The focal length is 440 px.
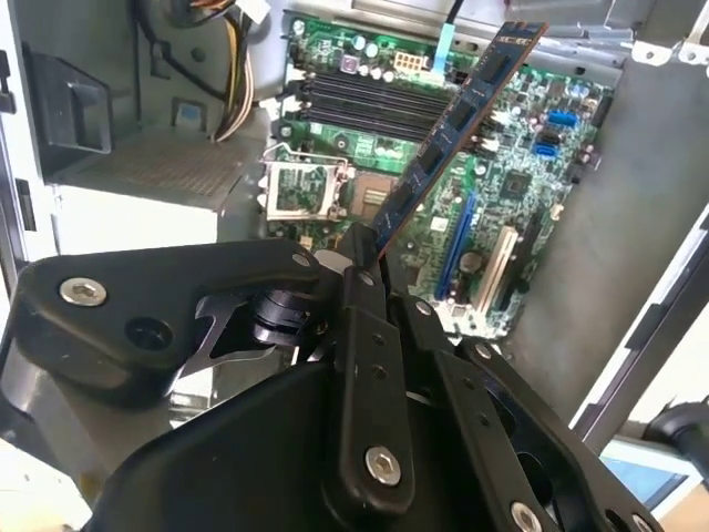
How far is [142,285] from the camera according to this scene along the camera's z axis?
7.7 cm

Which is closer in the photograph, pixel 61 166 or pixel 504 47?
pixel 504 47

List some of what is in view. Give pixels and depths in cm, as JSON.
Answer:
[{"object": "ram", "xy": [460, 111], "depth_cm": 13.9}]

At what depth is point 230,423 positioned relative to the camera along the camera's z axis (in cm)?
6.6

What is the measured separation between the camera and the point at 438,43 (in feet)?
0.972

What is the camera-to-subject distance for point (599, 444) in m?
0.281

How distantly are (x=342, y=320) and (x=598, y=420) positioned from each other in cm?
24.8

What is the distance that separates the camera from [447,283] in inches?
15.74

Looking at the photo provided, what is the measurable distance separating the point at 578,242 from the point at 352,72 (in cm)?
22.0

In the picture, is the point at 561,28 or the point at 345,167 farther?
the point at 345,167

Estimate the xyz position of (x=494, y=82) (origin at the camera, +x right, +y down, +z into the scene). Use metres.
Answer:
(0.042, -0.054, 0.130)

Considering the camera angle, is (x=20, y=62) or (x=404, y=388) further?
(x=20, y=62)

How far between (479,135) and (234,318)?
28.4cm

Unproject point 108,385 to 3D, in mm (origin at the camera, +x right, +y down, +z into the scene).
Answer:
(-36, 18, 64)

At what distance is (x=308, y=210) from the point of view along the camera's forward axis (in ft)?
1.200

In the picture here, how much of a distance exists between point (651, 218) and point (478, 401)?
25.9 centimetres

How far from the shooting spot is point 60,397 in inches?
2.50

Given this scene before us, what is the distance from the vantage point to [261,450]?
6.5 cm
